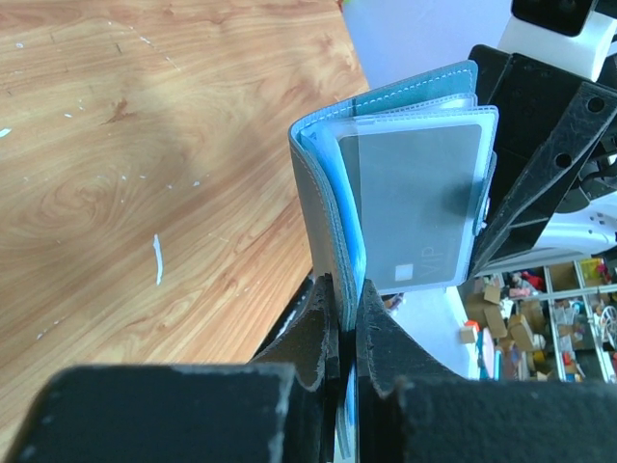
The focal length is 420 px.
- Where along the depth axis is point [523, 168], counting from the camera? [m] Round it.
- 0.21 meters
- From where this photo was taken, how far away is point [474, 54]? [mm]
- 227 millimeters
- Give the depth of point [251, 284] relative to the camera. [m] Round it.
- 0.36 meters
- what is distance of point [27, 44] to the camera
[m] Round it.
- 0.25 meters
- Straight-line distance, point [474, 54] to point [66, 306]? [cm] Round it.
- 26 centimeters
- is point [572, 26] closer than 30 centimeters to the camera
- Yes
